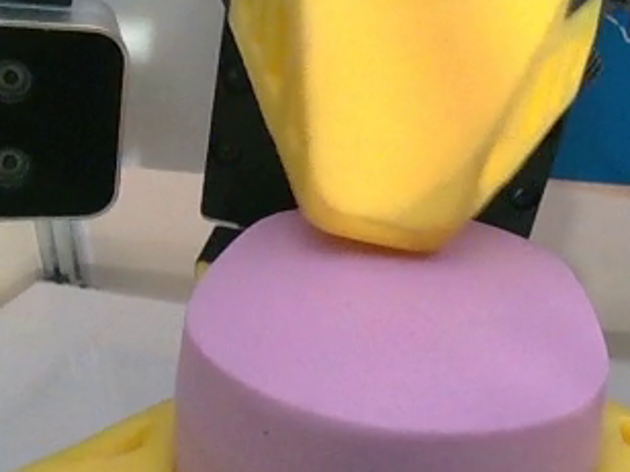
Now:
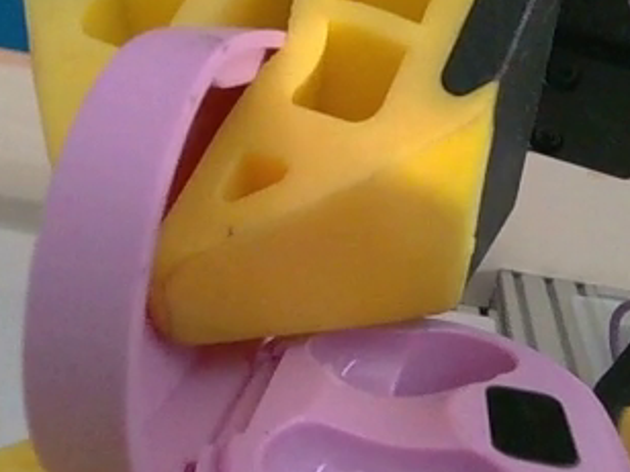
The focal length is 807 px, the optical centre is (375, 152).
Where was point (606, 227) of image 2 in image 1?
out of view
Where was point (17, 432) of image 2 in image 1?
out of view
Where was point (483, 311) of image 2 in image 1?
out of view
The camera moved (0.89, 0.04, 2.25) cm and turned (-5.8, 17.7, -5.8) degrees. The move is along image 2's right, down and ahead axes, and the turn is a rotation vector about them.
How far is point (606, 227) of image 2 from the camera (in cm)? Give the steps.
Same point in image 1: out of view, so can't triangulate
Depth ≈ 72.1 cm
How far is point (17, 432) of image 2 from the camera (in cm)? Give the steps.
Same point in image 1: out of view, so can't triangulate
Depth ≈ 47.3 cm
